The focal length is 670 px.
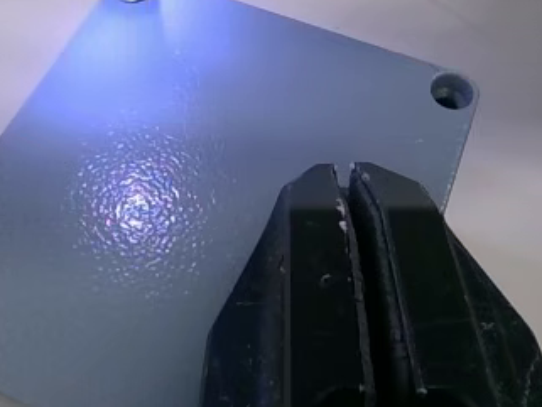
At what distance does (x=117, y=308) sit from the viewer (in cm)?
9.9

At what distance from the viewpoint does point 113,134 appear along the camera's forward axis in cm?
11.0

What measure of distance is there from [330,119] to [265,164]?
0.045 feet

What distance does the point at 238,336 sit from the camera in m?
0.07

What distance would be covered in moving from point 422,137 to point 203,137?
37mm

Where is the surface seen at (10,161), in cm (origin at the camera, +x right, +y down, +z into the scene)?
(-4.1, -0.7, 10.6)

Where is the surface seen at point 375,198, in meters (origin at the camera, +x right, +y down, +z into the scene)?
(0.013, -0.001, 0.081)

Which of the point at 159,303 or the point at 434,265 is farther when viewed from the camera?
the point at 159,303

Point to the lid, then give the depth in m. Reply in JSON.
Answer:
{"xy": [181, 233], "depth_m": 0.104}

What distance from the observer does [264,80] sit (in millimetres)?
113

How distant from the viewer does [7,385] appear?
0.09 meters

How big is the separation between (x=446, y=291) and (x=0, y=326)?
0.06m

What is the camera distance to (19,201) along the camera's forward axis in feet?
0.34

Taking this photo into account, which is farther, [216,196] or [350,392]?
[216,196]

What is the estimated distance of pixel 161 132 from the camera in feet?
0.36

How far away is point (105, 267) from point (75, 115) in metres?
0.03

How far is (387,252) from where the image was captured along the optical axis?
0.239ft

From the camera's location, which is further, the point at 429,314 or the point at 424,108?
the point at 424,108
